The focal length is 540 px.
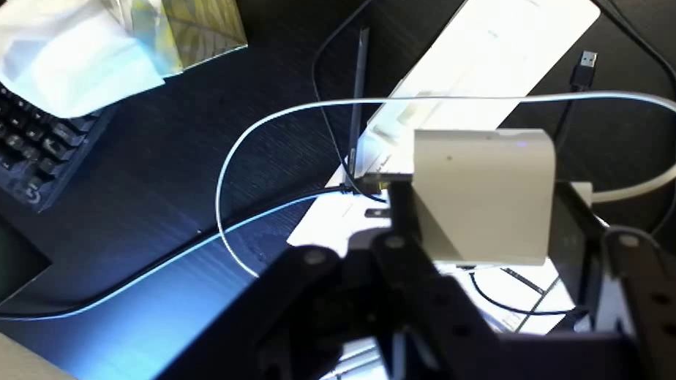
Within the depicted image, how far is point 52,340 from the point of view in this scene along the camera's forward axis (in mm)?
705

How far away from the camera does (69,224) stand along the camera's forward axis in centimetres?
63.1

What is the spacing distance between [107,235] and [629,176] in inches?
21.69

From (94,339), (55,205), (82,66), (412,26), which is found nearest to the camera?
(82,66)

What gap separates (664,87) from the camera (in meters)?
0.441

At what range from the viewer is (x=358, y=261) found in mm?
128

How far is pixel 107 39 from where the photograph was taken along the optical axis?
0.357 meters

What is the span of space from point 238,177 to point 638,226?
400 mm

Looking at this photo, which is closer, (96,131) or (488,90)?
(488,90)

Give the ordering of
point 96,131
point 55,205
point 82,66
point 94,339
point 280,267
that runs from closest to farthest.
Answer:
point 280,267
point 82,66
point 96,131
point 55,205
point 94,339

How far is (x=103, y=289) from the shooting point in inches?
25.98

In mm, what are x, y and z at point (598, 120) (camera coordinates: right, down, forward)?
(235, -62, 463)

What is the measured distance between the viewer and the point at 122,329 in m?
0.678

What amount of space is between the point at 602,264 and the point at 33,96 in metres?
0.339

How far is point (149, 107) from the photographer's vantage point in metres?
0.552

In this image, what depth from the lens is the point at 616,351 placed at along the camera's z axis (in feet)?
0.297

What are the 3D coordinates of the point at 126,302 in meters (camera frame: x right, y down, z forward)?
(-0.244, 0.130, 0.660)

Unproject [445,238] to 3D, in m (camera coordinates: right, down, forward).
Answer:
(0.031, 0.014, 0.156)

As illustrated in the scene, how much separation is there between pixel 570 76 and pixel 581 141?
6.3 cm

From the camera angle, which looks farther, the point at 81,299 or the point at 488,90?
the point at 81,299

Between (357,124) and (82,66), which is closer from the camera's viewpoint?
(82,66)

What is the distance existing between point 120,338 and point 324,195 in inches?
13.03

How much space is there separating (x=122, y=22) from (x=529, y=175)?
30.9cm
